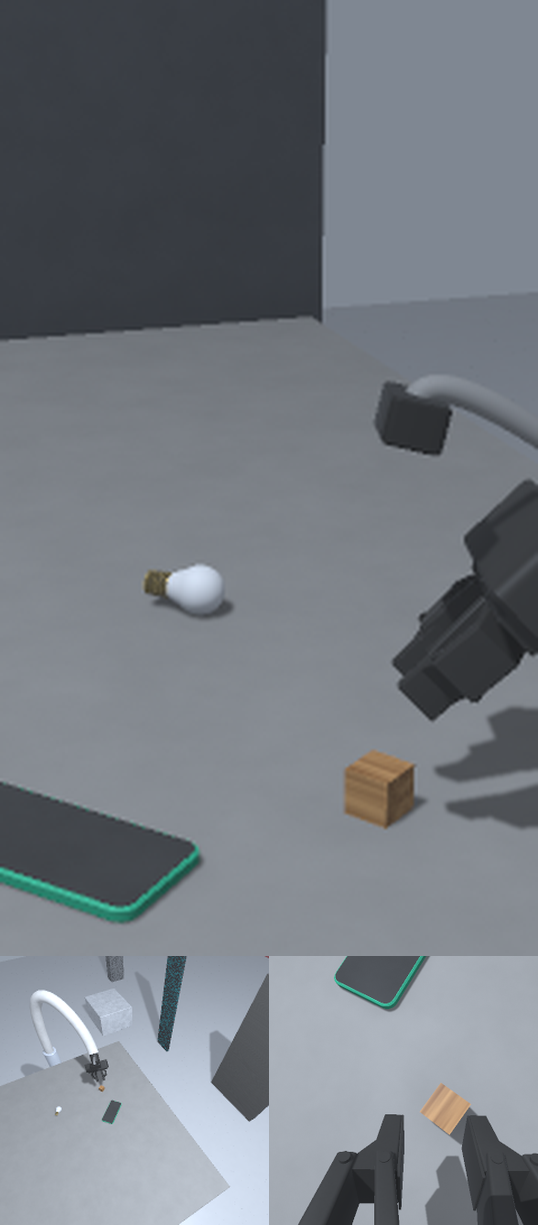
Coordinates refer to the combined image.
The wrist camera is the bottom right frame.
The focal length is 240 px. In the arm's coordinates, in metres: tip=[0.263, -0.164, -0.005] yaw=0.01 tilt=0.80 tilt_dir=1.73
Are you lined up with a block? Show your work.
Block: pixel (445, 1108)
Spot straight below the gripper: (440, 1127)
Offset right in the picture: about 0.004 m
Offset up in the picture: about 0.013 m
Picture right, in the arm's axes = (cos(yaw), sin(yaw)) = (cos(0.01), sin(0.01)) = (1.000, 0.010)
Picture up, in the arm's axes = (-sin(yaw), cos(yaw)) = (-0.010, 1.000)
Move = offset right * picture right + offset up * picture up = 0.004 * (1.000, 0.010) + 0.013 * (-0.010, 1.000) = (0.004, 0.013) m
Goal = tip + move = (0.263, -0.164) + (0.004, 0.013) = (0.267, -0.151) m
Length of the move = sqrt(0.004^2 + 0.013^2) = 0.014 m
Lined up (within 0.02 m)? 0.014 < 0.02, so yes
